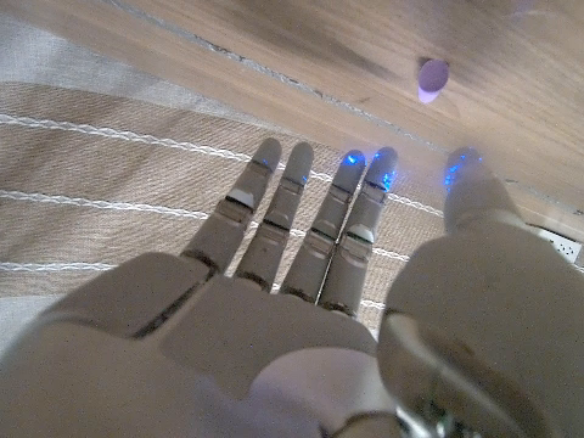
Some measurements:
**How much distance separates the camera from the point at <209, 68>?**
roughly 28.2 cm

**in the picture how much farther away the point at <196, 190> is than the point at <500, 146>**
roughly 29.8 cm

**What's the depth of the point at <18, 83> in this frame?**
roughly 44.2 cm

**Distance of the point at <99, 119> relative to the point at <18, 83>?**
roughly 10.8 cm

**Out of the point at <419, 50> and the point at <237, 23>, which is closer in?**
the point at <419, 50>

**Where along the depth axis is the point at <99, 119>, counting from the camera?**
roughly 45.5 cm

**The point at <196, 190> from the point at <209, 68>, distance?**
roughly 24.0 cm

